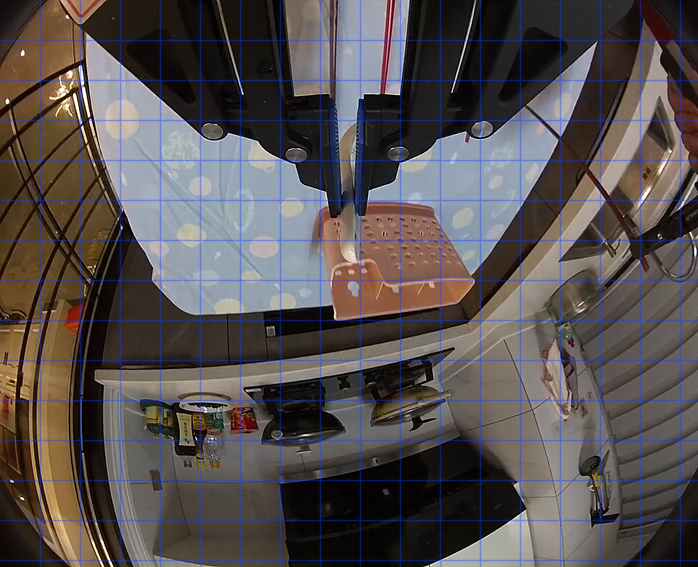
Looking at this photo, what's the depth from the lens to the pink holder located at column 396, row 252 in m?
0.332

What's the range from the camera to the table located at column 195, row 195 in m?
0.299

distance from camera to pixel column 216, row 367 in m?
0.686

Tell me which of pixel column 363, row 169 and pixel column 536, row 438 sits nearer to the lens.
pixel column 363, row 169

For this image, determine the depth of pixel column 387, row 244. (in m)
0.339

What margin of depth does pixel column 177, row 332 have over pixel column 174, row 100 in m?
0.692

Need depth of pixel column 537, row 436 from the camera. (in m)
0.654

